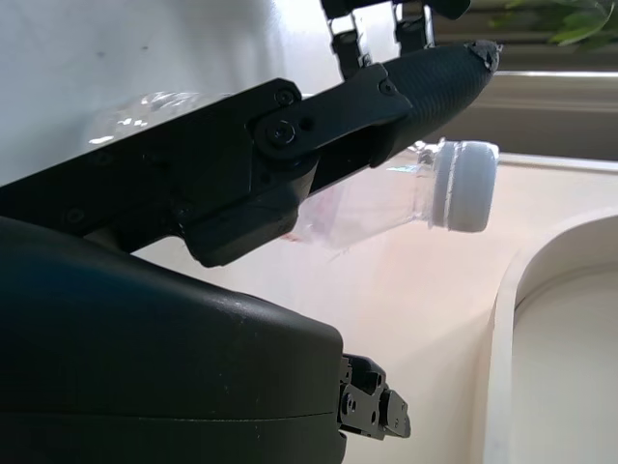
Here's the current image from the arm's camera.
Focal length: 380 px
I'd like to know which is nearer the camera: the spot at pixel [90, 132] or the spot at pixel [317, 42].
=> The nearer one is the spot at pixel [90, 132].
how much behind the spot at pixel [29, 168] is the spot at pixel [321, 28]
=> Roughly 8.2 inches farther from the camera.
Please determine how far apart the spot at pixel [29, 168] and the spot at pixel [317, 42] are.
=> About 11.4 inches apart.
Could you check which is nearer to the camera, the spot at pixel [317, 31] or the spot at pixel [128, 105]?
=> The spot at pixel [128, 105] is nearer the lens.
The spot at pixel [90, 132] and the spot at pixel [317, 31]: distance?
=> It's about 10.2 inches.
